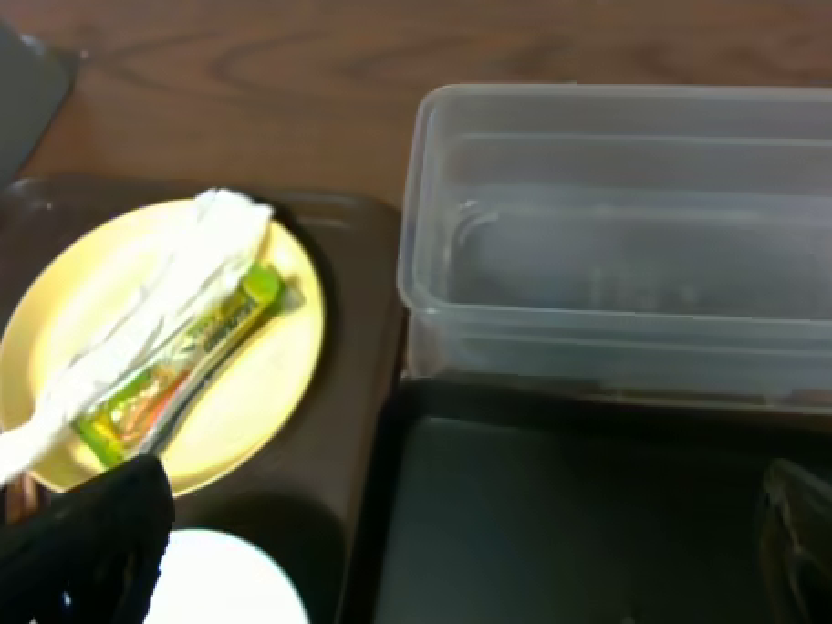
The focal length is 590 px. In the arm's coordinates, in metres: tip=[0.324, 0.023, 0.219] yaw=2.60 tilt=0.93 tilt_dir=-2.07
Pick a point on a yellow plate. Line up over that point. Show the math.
Yellow plate: at (84, 285)
Spot straight below the gripper: (478, 583)
Offset right in the image ≈ -0.240 m
Offset up in the image ≈ 0.160 m
Image right, in the arm's axes = (cos(yaw), sin(yaw)) = (cos(2.60), sin(2.60)) = (-0.857, 0.516)
Image up, in the arm's axes = (-sin(yaw), cos(yaw)) = (-0.516, -0.857)
Move = offset right · image right + offset up · image up = -0.240 · (-0.857, 0.516) + 0.160 · (-0.516, -0.857) = (0.123, -0.261) m
New position = tip + move = (0.324, 0.023) + (0.123, -0.261) = (0.447, -0.238) m
Distance to move = √(0.123² + (-0.261)²) = 0.289 m
Lined up before the move (within 0.02 m)? 0.289 ≥ 0.02, so no
